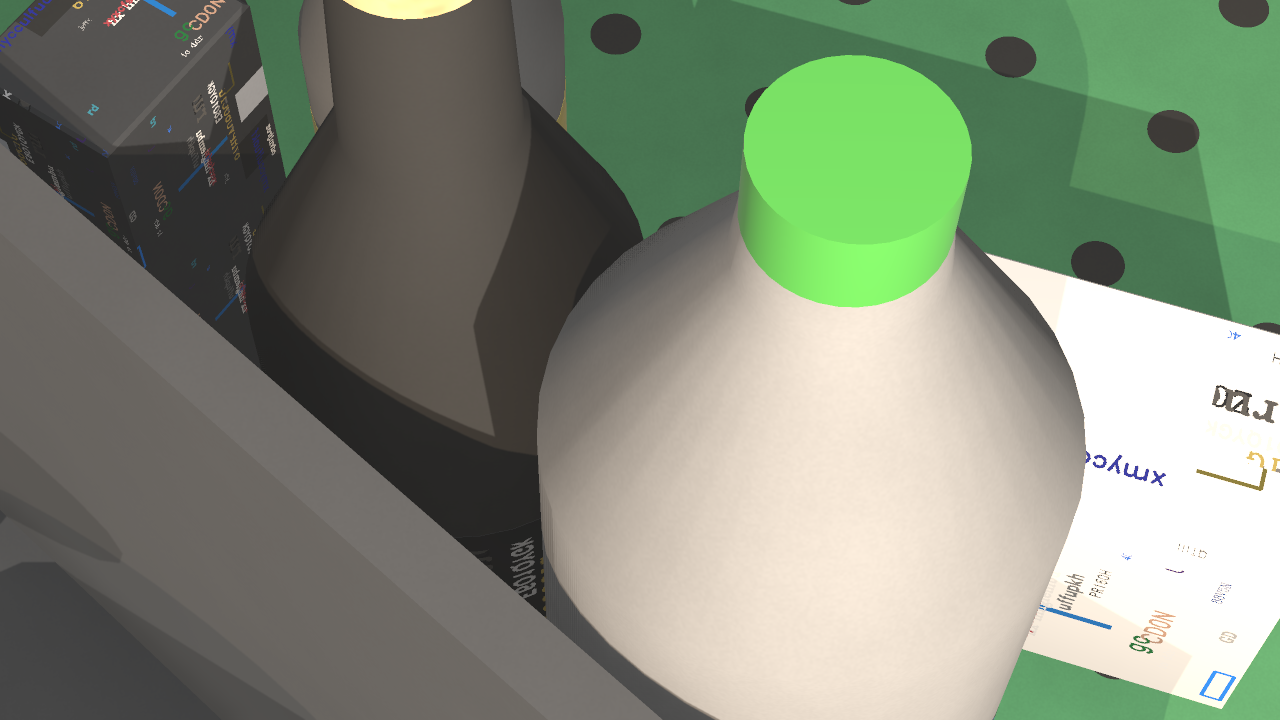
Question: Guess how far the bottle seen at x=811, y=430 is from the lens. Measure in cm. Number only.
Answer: 33.3

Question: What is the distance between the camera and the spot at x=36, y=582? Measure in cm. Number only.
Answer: 61.2

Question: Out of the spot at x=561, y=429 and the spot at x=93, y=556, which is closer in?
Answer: spot at x=561, y=429

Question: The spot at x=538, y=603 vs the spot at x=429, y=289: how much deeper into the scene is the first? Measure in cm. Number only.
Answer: 9.1

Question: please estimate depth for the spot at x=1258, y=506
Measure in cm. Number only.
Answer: 54.3

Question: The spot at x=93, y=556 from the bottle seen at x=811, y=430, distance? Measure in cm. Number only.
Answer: 28.3

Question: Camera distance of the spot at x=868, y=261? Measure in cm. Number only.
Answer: 30.7

